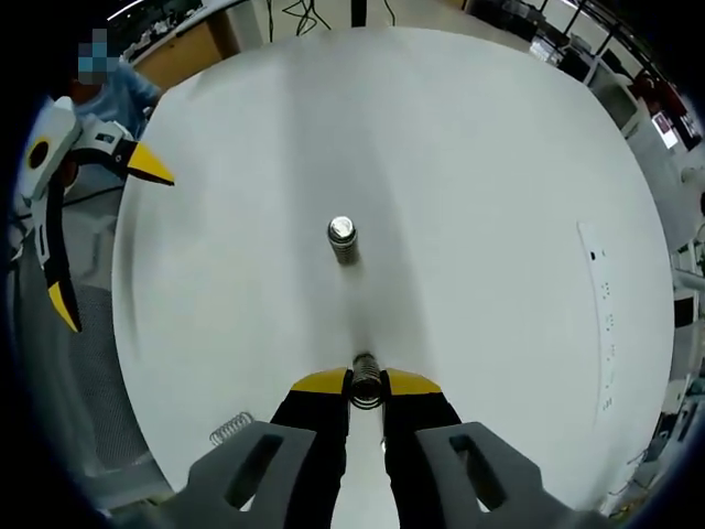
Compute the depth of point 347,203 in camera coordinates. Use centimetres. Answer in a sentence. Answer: Point 347,203 is at a depth of 17.8 centimetres.
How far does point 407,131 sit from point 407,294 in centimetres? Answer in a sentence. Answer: Point 407,131 lies at a distance from point 407,294 of about 15.4 centimetres.
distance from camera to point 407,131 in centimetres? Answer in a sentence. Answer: From the lens, point 407,131 is about 19.4 centimetres away.
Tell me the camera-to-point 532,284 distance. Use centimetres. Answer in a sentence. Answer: Seen from the camera, point 532,284 lies at a depth of 16.8 centimetres.
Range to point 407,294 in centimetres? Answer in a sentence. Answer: From the lens, point 407,294 is about 16.6 centimetres away.
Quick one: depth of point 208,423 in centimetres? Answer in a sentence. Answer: Point 208,423 is at a depth of 14.0 centimetres.
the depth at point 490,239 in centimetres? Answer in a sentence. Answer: The estimated depth of point 490,239 from the camera is 17.5 centimetres.
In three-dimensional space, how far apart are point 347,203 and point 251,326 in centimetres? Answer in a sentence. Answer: Going straight from point 347,203 to point 251,326 covers 12.1 centimetres.
